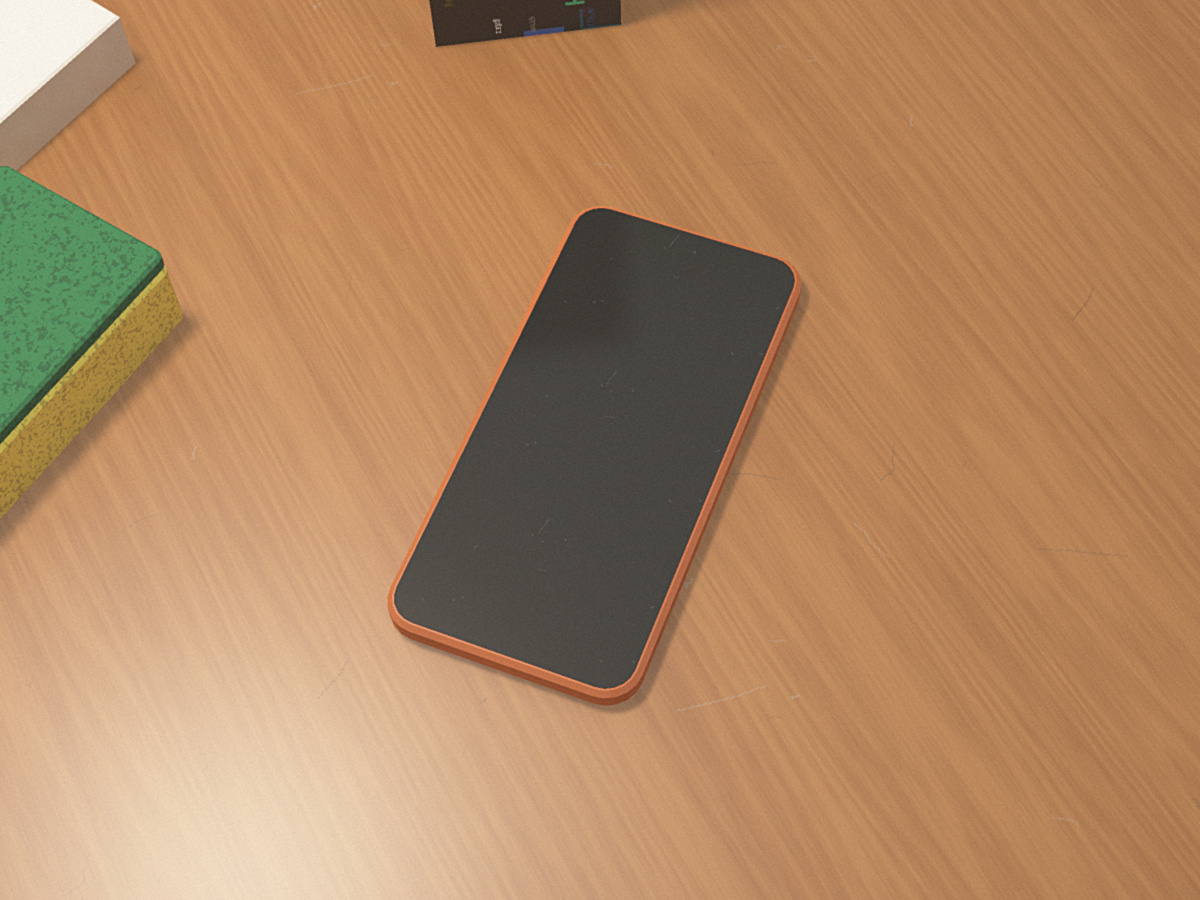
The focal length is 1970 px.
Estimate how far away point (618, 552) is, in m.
0.540
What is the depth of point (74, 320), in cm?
55.4
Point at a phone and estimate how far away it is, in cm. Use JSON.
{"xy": [597, 456], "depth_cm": 55.6}
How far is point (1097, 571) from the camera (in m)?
0.543
